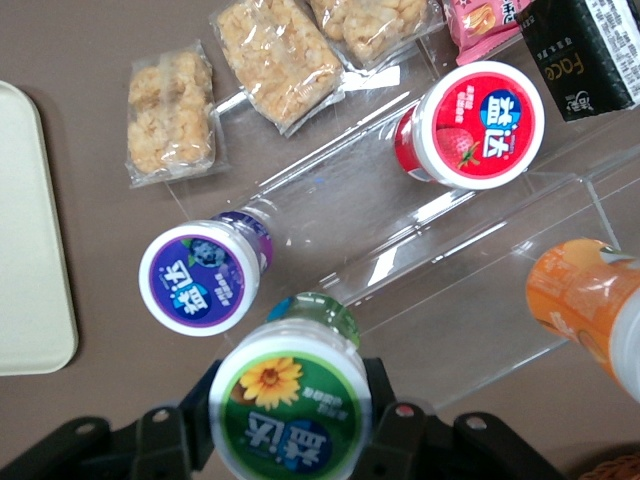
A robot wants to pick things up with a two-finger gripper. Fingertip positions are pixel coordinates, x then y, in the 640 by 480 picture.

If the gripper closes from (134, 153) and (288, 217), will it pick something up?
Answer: No

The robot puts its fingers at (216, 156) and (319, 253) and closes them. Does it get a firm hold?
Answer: No

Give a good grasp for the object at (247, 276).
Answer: [[175, 208], [258, 324]]

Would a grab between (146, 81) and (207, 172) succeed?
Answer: No

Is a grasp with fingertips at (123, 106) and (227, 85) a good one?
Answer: Yes

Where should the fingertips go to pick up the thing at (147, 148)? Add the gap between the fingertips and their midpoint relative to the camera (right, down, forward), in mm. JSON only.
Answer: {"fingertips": [[124, 119], [228, 103]], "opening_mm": 87, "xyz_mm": [-120, -105, 311]}

